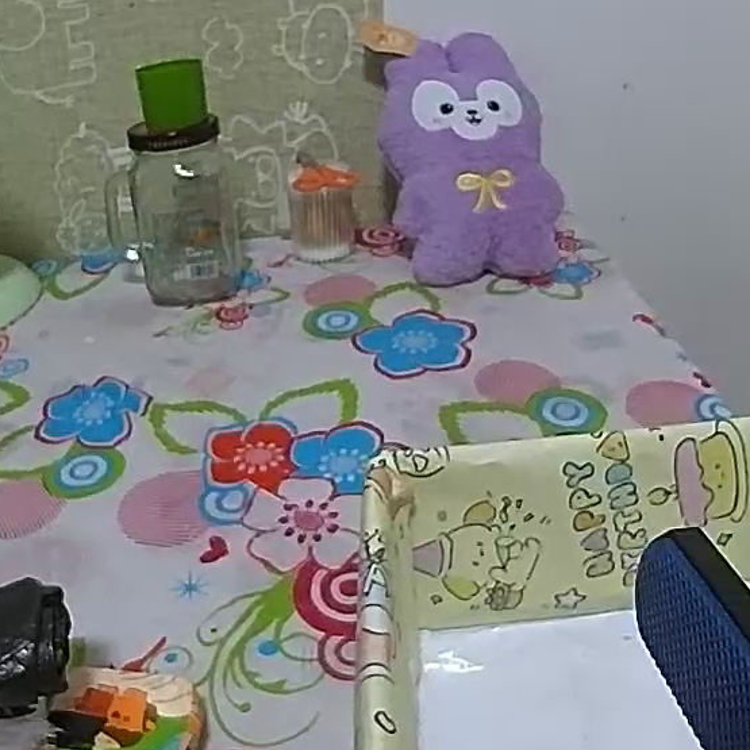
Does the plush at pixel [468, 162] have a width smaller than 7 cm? no
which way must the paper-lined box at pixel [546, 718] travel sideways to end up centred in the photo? left
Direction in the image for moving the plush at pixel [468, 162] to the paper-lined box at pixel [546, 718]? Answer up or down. down
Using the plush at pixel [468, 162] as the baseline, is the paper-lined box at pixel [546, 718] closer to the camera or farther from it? closer
